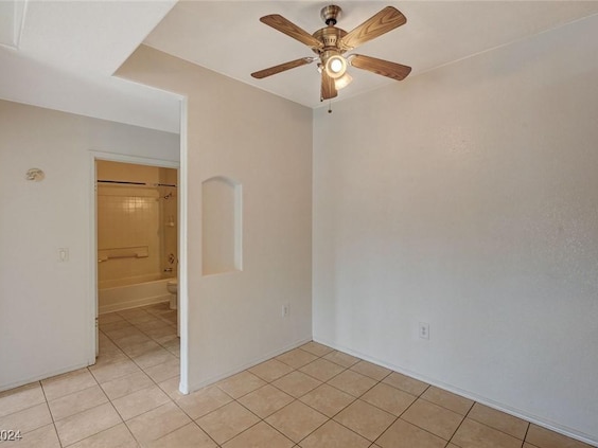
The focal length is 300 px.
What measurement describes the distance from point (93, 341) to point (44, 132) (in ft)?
6.55

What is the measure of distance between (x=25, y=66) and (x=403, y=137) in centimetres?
282

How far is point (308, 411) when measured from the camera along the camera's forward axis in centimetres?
223

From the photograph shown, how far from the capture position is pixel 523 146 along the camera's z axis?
2094 mm

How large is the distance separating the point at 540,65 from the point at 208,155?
249 cm

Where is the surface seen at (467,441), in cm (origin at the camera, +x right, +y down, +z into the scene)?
(107, 138, 192)

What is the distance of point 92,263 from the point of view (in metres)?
2.98

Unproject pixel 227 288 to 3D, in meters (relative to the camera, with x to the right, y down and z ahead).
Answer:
(-0.64, 0.58, 2.72)

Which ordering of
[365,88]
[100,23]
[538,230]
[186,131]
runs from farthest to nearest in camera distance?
1. [365,88]
2. [186,131]
3. [538,230]
4. [100,23]

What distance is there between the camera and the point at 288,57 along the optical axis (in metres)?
2.32

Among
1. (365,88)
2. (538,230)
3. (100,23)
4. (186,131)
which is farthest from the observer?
(365,88)

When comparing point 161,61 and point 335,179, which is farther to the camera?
point 335,179

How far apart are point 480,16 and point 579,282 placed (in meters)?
1.77

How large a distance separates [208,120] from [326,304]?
2211 millimetres

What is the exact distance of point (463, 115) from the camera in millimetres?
2352

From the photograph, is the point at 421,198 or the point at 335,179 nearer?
the point at 421,198

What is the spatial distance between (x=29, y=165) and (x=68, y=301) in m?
1.26

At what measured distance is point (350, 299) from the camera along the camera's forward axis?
10.2ft

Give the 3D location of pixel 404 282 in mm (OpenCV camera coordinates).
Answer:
(944, 521, 2704)

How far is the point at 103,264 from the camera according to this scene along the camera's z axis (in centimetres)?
526

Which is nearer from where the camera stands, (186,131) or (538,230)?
(538,230)

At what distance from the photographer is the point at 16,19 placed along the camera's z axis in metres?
1.59

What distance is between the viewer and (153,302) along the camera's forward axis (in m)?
5.02
